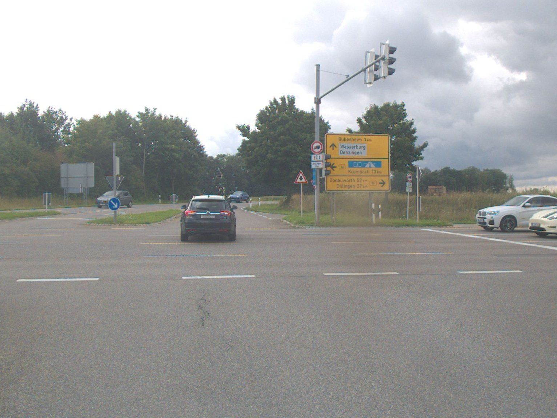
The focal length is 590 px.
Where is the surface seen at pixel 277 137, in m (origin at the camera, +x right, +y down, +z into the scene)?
(-0.11, -6.80, 58.83)

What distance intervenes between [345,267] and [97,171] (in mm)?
61501

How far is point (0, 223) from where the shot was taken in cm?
2725

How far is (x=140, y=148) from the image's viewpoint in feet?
262

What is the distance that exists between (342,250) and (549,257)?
5.40 meters

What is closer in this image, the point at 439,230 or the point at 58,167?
the point at 439,230

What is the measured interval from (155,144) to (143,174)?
4.06m

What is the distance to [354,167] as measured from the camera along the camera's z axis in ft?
98.0

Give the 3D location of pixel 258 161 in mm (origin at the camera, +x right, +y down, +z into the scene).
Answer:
(-1987, -4566, 59510)

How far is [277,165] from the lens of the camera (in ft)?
191

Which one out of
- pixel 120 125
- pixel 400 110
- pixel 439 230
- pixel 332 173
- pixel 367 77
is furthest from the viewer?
pixel 120 125

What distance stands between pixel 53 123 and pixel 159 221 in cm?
5372

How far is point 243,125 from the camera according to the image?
2413 inches

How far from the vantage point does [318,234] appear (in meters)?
22.5

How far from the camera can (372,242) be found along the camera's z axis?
19.1m

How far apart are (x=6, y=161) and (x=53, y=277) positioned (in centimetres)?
4853

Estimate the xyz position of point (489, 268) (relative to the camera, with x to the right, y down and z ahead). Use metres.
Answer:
(4.63, 1.25, 12.80)

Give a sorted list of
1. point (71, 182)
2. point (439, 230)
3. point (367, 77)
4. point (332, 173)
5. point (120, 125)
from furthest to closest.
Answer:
point (120, 125) → point (71, 182) → point (332, 173) → point (439, 230) → point (367, 77)

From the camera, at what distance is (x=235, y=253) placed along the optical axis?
1552 centimetres

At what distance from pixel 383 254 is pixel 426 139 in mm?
33937

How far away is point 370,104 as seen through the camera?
49.1 meters

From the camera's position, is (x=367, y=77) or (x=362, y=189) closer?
(x=367, y=77)

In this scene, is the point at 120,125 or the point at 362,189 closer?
the point at 362,189
